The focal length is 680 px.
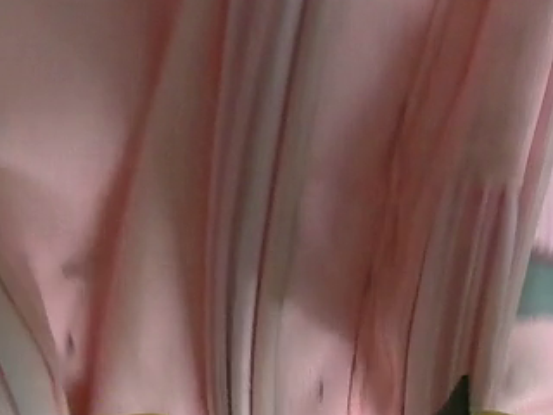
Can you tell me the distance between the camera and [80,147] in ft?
0.468

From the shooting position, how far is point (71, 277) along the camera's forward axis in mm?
140

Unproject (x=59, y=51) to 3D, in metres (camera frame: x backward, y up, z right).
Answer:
(-0.143, 0.033, -0.046)

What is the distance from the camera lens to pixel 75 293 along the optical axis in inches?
5.48

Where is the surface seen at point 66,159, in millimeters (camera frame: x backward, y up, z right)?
(-142, 10, -44)

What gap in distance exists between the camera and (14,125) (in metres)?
0.141

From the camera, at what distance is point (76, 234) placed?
0.141 metres

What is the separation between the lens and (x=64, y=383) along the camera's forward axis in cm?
13.9

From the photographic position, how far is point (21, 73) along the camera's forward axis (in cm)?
14.2

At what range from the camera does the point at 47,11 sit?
0.142 m

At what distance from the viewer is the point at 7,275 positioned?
0.139 meters
